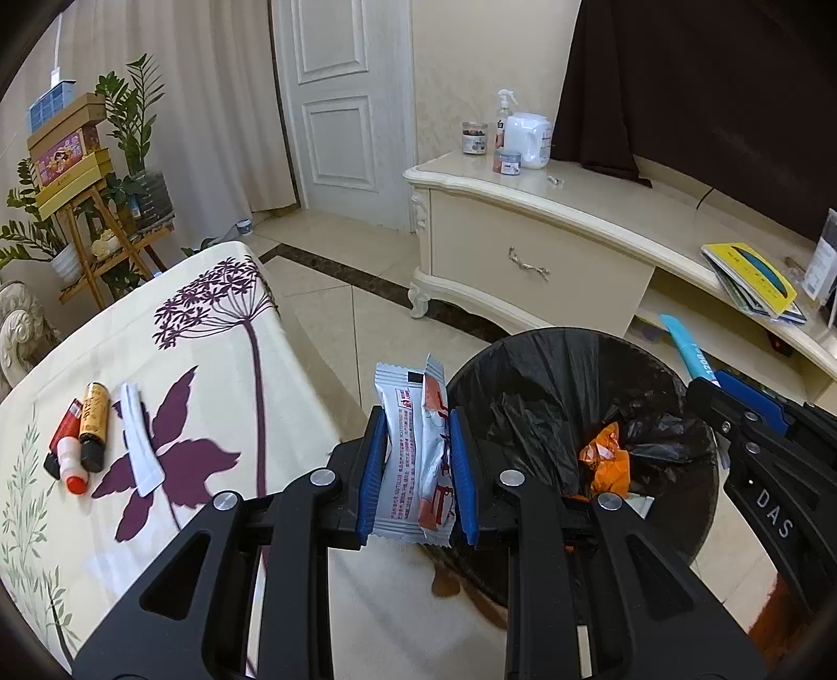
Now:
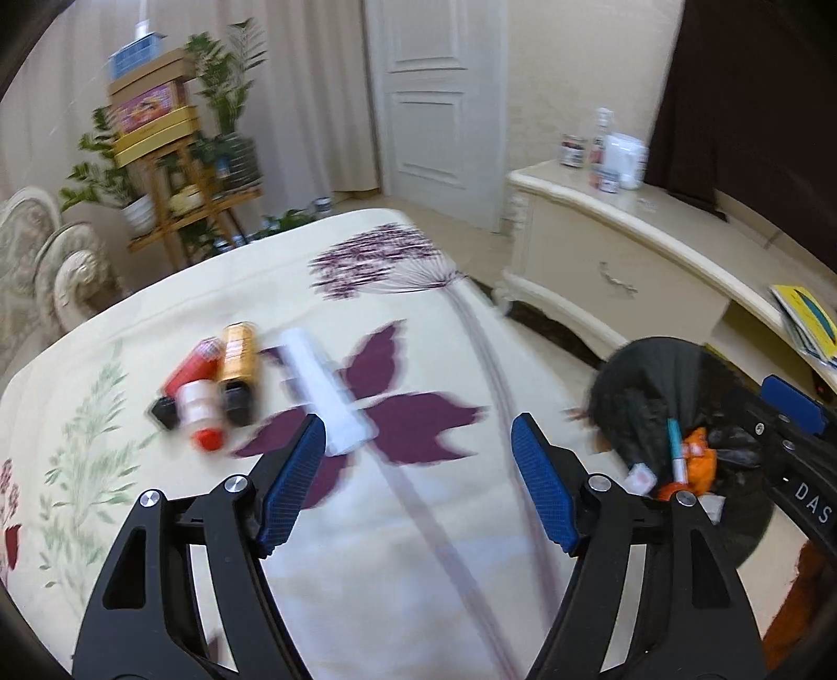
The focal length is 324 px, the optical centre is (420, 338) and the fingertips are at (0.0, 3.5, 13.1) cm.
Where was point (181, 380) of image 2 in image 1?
[57, 438]
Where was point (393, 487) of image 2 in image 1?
[171, 525]
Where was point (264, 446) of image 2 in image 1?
[106, 489]
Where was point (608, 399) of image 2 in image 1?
[473, 408]
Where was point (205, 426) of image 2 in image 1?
[70, 474]
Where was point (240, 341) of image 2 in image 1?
[88, 400]
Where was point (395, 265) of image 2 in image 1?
[215, 305]
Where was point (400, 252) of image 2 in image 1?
[224, 289]
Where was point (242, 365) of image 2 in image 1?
[87, 423]
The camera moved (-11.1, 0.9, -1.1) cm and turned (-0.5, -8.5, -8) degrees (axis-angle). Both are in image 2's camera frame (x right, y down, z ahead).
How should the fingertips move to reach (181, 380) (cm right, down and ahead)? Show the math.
Same point in image 1: (57, 438)
Lens distortion: too large to triangulate
Depth ~ 16.4 cm
Right of the camera ~ -15.3 cm
Down from the camera ~ 2.7 cm
Offset = (right, down, depth) - fingertips = (-15.3, 2.7, 16.4) - (0.0, 3.5, 13.1) = (-15.3, -0.8, 3.3) cm
Is that point where the fingertips would close? no
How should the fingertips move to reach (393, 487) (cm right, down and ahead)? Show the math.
Same point in image 1: (171, 525)
Lens distortion: too large to triangulate
Depth ~ 13.9 cm
Right of the camera ~ -1.3 cm
Down from the camera ~ 7.0 cm
Offset = (right, down, depth) - fingertips = (-1.3, 7.0, 13.9) - (0.0, 3.5, 13.1) = (-1.3, 3.5, 0.8) cm
Is that point where the fingertips would close? no
